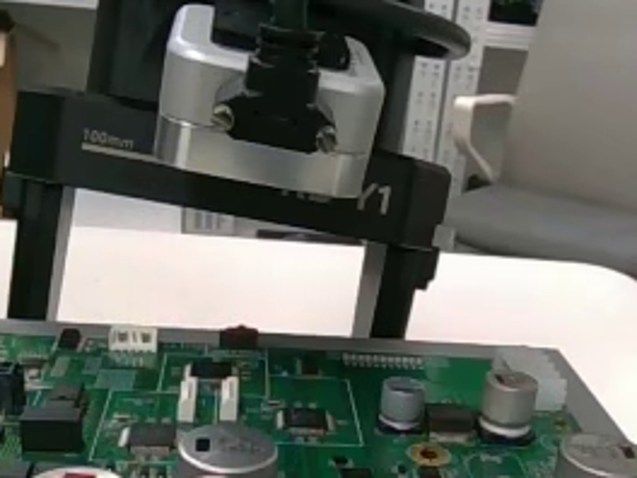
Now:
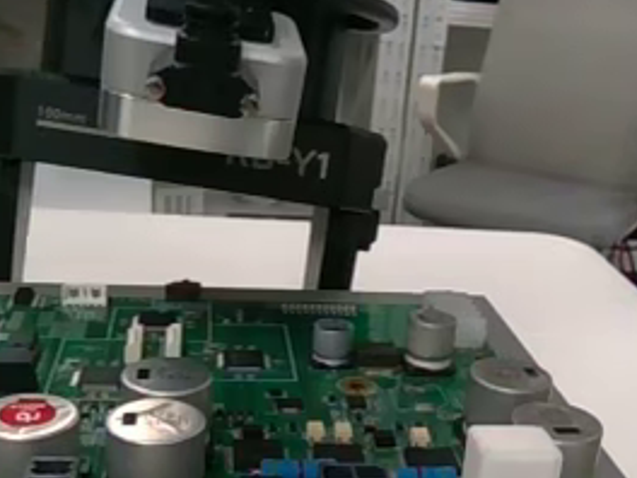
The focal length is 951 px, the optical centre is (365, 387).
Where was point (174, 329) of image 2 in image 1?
[230, 383]
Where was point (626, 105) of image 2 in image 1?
out of view
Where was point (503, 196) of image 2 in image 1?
[536, 220]
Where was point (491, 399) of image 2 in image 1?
out of view
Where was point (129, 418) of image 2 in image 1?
out of view
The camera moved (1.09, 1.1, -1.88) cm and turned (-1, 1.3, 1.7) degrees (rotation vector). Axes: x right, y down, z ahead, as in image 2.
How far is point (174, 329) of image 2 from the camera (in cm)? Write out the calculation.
Same point in image 1: (230, 383)
Lens distortion: small
With the camera's turn undone = (230, 383) rotated by (1, -1.3, -1.7) degrees = (208, 371)
Disparity in y = 371 - 329 = 42 px
Pixels from centre = 371 - 387 = -16 px
Depth = (focal length * move down - pixels from centre * move ahead) / disparity = (951 * 1.1 - (-16) * (-1.88)) / 42 = (1046.1 - 30.08) / 42 = 1016.02 / 42 = 24.2 cm
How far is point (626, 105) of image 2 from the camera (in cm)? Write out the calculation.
Same point in image 1: out of view, so can't triangulate
Depth by eye ~ 200.6 cm
